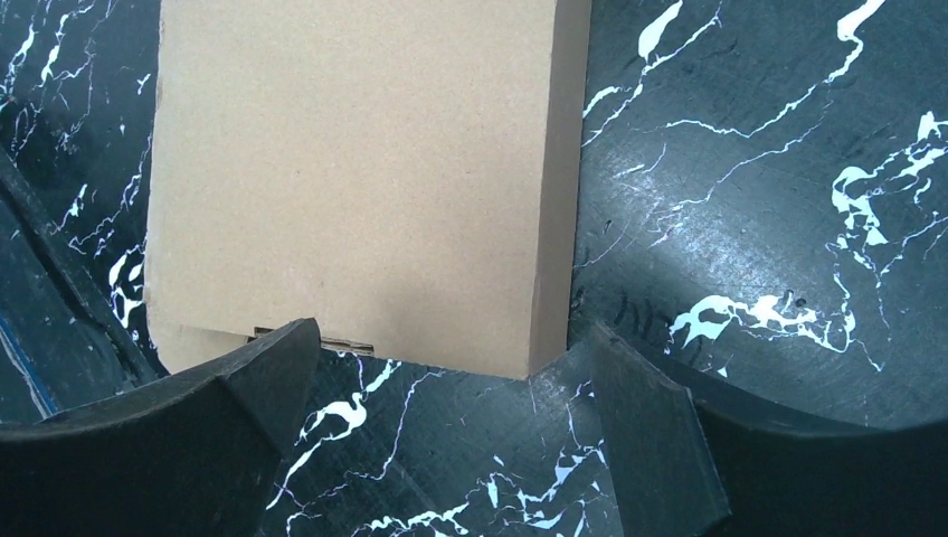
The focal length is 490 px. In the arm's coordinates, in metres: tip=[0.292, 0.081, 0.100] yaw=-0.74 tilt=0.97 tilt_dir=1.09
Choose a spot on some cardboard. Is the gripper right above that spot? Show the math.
Cardboard: pixel (370, 122)
Where the gripper would land: (475, 326)
Offset right in the image ≈ -0.041 m
Offset up in the image ≈ 0.078 m
Image right, in the arm's axes = (cos(yaw), sin(yaw)) = (cos(-0.74), sin(-0.74)) = (0.738, -0.674)
Image up, in the arm's axes = (-sin(yaw), cos(yaw)) = (0.674, 0.738)
Move = offset right * image right + offset up * image up = -0.041 * (0.738, -0.674) + 0.078 * (0.674, 0.738) = (0.022, 0.085) m
New position = tip + move = (0.292, 0.081) + (0.022, 0.085) = (0.314, 0.166) m
Length of the move = sqrt(0.022^2 + 0.085^2) = 0.088 m
Lined up (within 0.02 m)? 0.088 >= 0.02, so no
